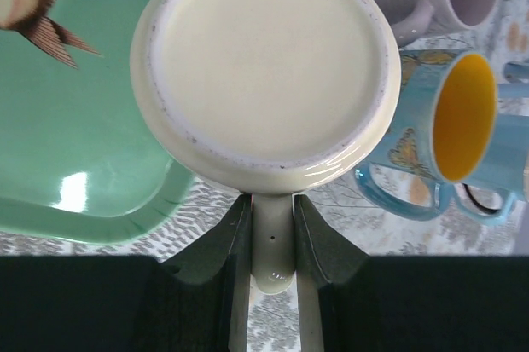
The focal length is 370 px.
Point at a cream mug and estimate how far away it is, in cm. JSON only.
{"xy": [265, 87], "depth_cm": 10.7}
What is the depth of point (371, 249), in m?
0.40
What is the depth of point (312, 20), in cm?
11.1
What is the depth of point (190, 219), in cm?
25.6
